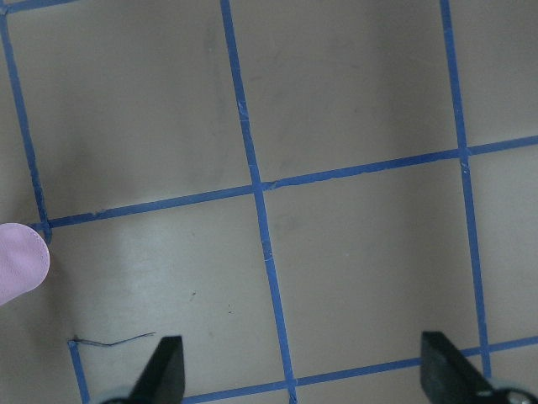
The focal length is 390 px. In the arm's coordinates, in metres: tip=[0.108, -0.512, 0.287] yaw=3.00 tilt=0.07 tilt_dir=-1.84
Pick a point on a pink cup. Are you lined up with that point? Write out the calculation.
Pink cup: at (25, 258)
Going straight down, the gripper lands at: (279, 242)
Gap right in the image ≈ -0.289 m
Gap up in the image ≈ -0.012 m
Image right, in the arm's axes = (cos(yaw), sin(yaw)) = (cos(3.00), sin(3.00)) = (-0.990, 0.141)
Image up, in the arm's axes = (-sin(yaw), cos(yaw)) = (-0.141, -0.990)
Move = gap right × image right + gap up × image up = -0.289 × (-0.990, 0.141) + (-0.012) × (-0.141, -0.990) = (0.288, -0.029) m
Goal = tip + move = (0.108, -0.512) + (0.288, -0.029) = (0.396, -0.541) m
Length of the move = √(0.288² + (-0.029)²) = 0.289 m
Lined up (within 0.02 m)? 0.289 ≥ 0.02, so no
